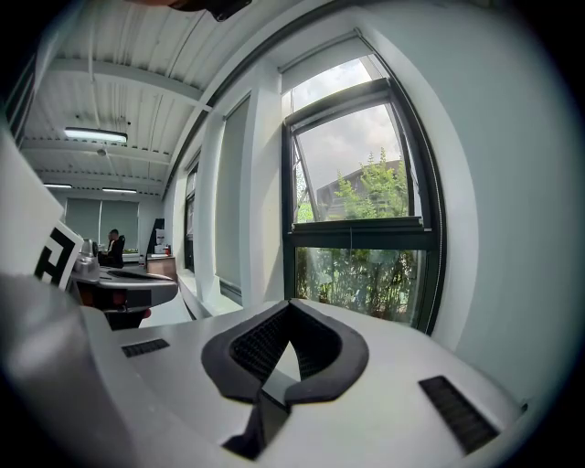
Query: Need to know if the spot at 271,188 is further from the camera than the spot at 189,228. (yes/no)
Result: no
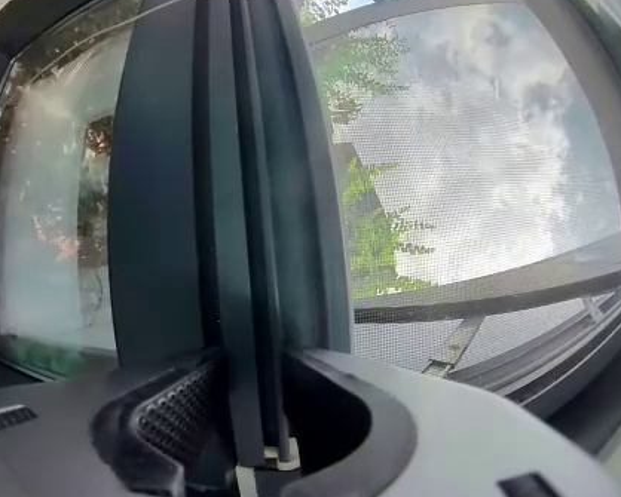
Query: Need to know if the spot at 343,321 is further from the camera than the spot at 407,177. (yes/no)
Result: no
